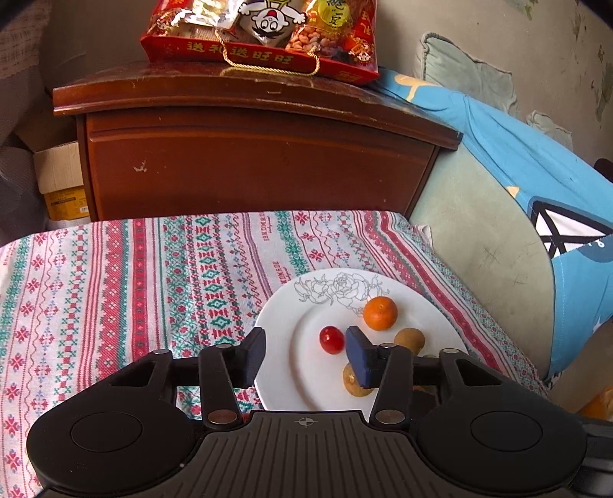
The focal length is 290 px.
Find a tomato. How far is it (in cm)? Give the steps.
Pixel: (332, 339)
Opposite edges: (331, 325), (331, 354)
Apparent span = 354 − 325 = 29 px
Actual span ≈ 2.3 cm
Depth = focal length × actual span ÷ apparent span = 290 × 2.3 ÷ 29 = 23.0 cm
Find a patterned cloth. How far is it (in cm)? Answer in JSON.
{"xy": [114, 290], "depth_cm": 21.5}
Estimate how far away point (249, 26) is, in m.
0.315
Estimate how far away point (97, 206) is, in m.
0.260
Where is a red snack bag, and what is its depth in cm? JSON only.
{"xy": [264, 34], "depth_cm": 33.3}
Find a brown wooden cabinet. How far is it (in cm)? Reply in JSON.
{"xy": [249, 164], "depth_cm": 29.1}
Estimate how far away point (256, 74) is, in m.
0.257
